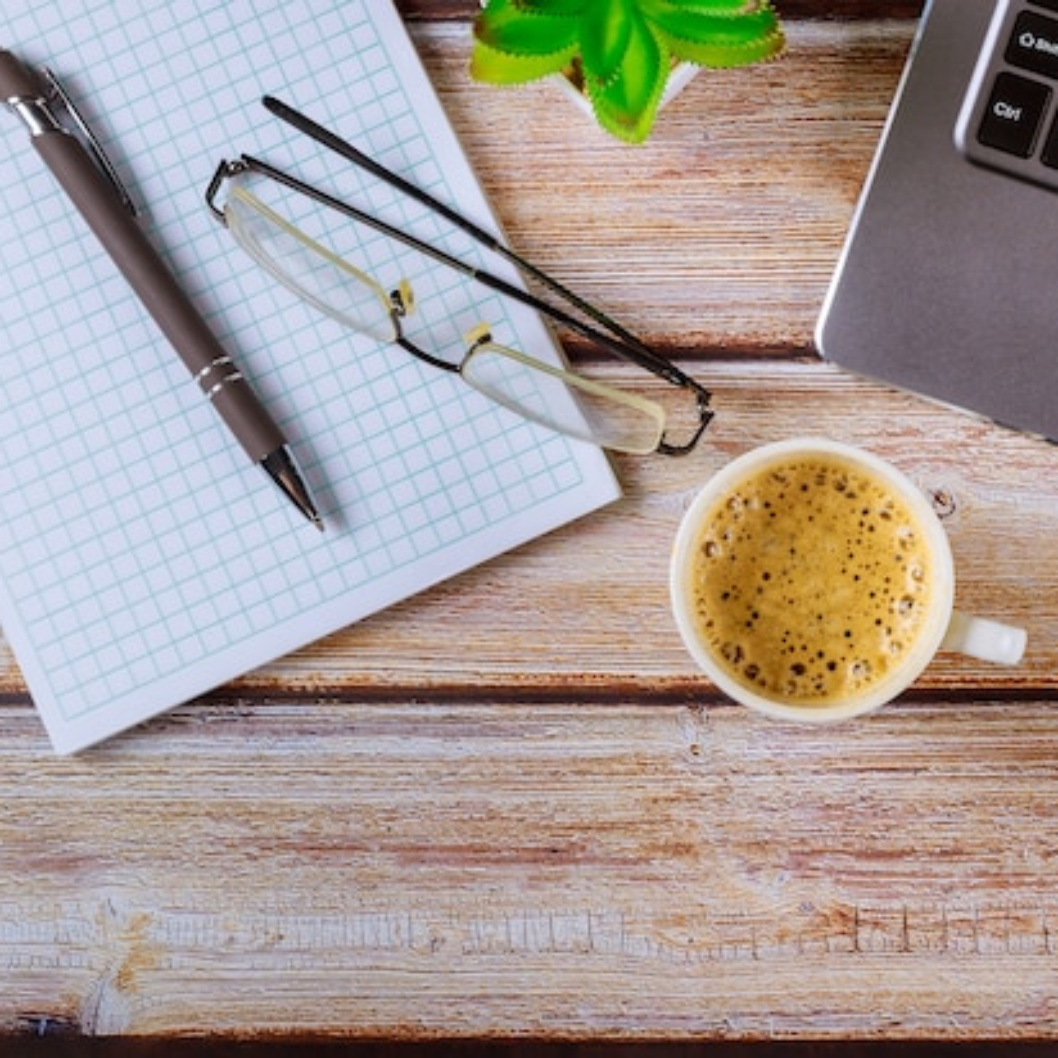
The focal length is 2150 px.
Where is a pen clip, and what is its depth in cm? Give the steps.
Position in the image: (88, 137)
Opposite edges: (42, 68), (137, 214)
Apparent size = √((137 − 42)² + (214 − 68)²) = 174 px
Actual size ≈ 4.5 cm
Depth = focal length × actual size / apparent size = 2150 × 4.5 / 174 = 55.6 cm
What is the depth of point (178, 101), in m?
0.55
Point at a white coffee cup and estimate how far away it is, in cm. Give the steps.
Position in the image: (815, 607)
Opposite edges: (676, 532), (1020, 656)
Apparent size = √((1020 − 676)² + (656 − 532)²) = 366 px
Actual size ≈ 9.1 cm
Depth = focal length × actual size / apparent size = 2150 × 9.1 / 366 = 53.5 cm
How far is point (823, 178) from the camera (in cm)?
55.5
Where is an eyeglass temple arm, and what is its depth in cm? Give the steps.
Position in the image: (453, 214)
Opposite edges: (268, 96), (663, 363)
Apparent size = √((663 − 268)² + (363 − 96)²) = 477 px
Actual size ≈ 12.0 cm
Depth = focal length × actual size / apparent size = 2150 × 12.0 / 477 = 54.1 cm
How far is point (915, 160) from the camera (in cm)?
52.4
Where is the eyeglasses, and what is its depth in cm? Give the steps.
Position in the image: (396, 304)
Opposite edges: (216, 175), (694, 442)
Apparent size = √((694 − 216)² + (442 − 175)²) = 548 px
Actual size ≈ 14.0 cm
Depth = focal length × actual size / apparent size = 2150 × 14.0 / 548 = 54.9 cm
